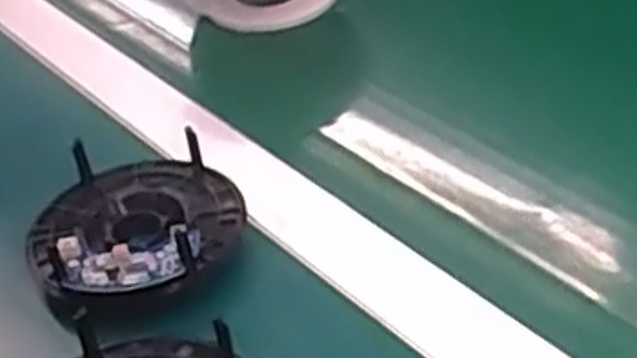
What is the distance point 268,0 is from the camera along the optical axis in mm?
695

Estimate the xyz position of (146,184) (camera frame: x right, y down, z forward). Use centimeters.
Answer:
(-8.5, 0.3, 50.2)

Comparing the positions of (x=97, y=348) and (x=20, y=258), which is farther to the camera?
(x=20, y=258)

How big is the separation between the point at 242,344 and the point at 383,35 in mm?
740

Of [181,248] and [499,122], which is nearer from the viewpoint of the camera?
[181,248]

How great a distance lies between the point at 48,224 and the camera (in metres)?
0.495

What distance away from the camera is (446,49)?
3.748 ft

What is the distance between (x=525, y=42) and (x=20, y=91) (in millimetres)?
647

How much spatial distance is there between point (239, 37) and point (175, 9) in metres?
0.065

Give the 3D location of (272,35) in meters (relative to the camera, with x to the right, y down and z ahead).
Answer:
(-0.030, -0.094, 0.668)

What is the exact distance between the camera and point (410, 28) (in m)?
1.107

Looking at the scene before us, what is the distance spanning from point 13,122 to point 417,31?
546 mm

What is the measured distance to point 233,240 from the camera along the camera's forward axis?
46.1 centimetres

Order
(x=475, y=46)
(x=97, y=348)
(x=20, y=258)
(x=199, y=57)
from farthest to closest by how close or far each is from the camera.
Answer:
(x=475, y=46)
(x=199, y=57)
(x=20, y=258)
(x=97, y=348)

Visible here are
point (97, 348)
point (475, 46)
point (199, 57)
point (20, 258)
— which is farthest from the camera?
point (475, 46)

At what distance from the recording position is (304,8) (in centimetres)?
66.9

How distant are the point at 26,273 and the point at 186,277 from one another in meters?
0.091

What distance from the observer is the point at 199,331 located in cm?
42.5

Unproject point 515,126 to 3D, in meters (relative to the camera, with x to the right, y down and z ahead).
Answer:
(0.233, -0.063, 1.224)

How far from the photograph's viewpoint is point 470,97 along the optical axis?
1.188m

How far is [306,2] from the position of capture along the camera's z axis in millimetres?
672

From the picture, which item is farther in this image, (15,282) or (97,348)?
(15,282)

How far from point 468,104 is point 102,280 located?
81.7 centimetres
